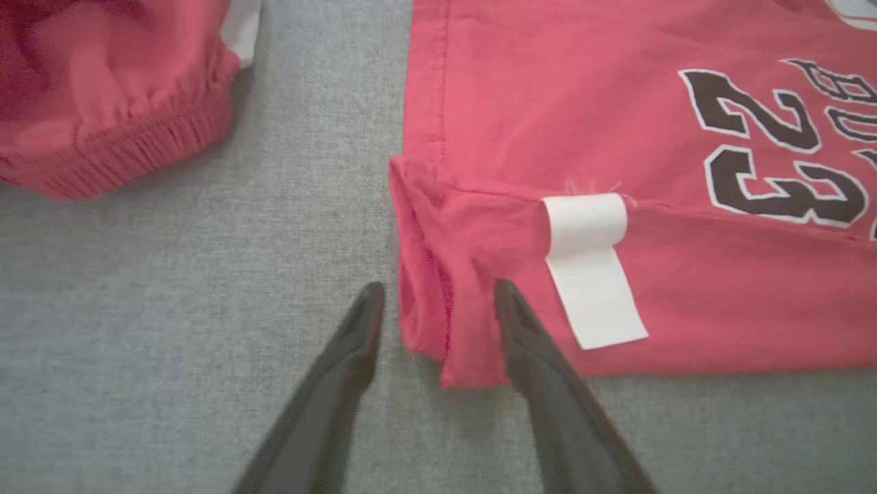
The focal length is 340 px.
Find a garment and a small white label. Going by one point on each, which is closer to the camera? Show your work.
Garment: at (677, 110), depth ≈ 15.6 cm
Small white label: at (586, 217), depth ≈ 11.7 cm
Compare the depths: 11.7 < 15.6
Closer: small white label
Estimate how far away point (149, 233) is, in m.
0.118
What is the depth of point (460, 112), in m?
0.143
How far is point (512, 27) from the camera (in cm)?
16.8
